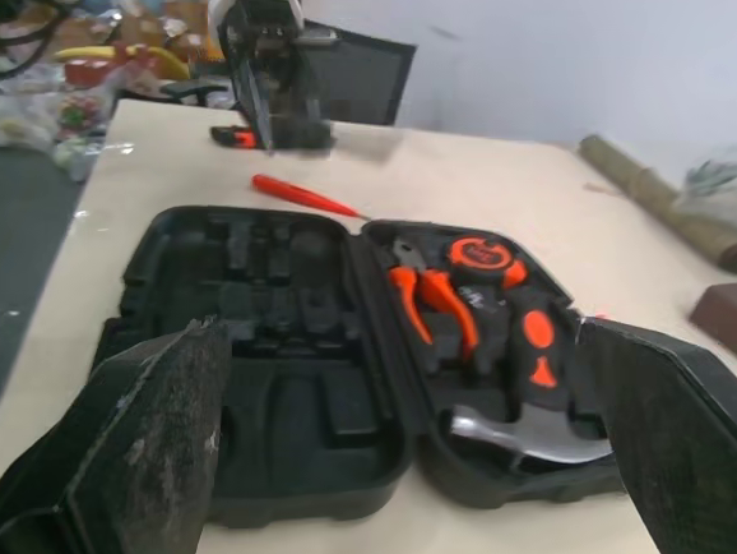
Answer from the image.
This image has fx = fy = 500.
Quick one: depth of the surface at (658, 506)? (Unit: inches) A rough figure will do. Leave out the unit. 3
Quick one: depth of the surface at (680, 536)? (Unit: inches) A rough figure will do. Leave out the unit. 3
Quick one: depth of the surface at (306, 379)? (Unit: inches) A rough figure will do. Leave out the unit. 11
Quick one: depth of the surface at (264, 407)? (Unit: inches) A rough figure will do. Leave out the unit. 9
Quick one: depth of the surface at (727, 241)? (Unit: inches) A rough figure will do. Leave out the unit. 22
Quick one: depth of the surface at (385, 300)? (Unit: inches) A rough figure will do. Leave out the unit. 13
